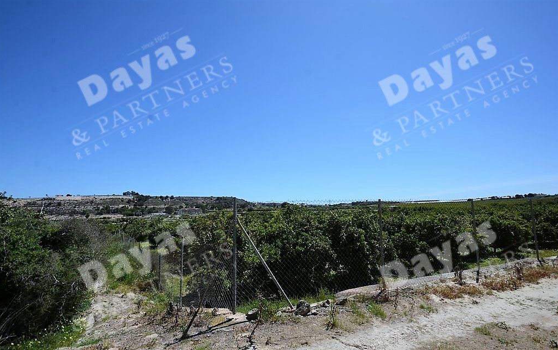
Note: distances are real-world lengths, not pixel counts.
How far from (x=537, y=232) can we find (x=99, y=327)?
17920 millimetres

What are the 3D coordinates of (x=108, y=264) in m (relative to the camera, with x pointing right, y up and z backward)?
(-5.31, -2.80, -9.11)

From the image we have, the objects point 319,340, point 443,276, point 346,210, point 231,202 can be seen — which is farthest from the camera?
point 346,210

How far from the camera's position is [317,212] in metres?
8.47

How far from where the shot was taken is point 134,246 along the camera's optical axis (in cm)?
1529

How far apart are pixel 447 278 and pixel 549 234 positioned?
11.8m

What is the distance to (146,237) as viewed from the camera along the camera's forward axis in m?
29.1

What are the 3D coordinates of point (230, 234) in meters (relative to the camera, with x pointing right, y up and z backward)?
(-1.25, -1.54, -7.55)

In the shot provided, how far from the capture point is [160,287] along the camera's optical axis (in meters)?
8.72

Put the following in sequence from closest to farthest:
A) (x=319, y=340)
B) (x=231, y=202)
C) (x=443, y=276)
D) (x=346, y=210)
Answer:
(x=319, y=340) → (x=231, y=202) → (x=443, y=276) → (x=346, y=210)

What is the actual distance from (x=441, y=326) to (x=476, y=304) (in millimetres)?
1422

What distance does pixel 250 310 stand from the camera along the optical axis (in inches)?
214

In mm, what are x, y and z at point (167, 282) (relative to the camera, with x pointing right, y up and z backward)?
(-3473, -3374, -9138)

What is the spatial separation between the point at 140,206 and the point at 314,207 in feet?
152

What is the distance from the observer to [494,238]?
1313 centimetres

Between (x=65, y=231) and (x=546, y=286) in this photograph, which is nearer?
(x=546, y=286)

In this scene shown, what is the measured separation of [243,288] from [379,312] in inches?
132

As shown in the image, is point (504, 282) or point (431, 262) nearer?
point (504, 282)

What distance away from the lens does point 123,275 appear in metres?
10.1

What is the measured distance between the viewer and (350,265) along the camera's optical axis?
7.98 metres

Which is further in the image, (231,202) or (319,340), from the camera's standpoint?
(231,202)

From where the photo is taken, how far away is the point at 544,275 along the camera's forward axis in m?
7.04

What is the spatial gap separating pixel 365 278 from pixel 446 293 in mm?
2382
